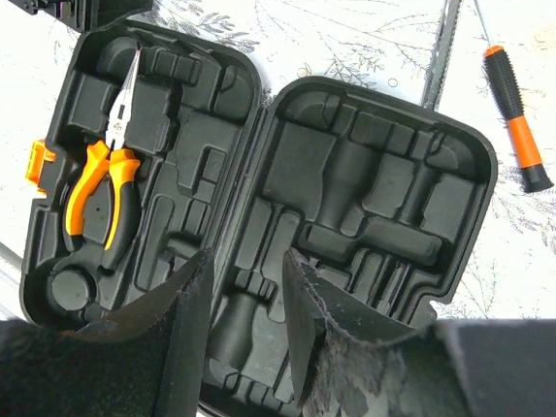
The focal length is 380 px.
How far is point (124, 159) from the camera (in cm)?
27.6
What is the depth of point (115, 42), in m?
0.28
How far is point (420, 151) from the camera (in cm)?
24.9
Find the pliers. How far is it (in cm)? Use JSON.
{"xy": [108, 157], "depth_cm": 28.7}
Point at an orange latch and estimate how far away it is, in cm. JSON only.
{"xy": [39, 155], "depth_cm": 31.3}
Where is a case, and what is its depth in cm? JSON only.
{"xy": [343, 174], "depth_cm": 25.8}
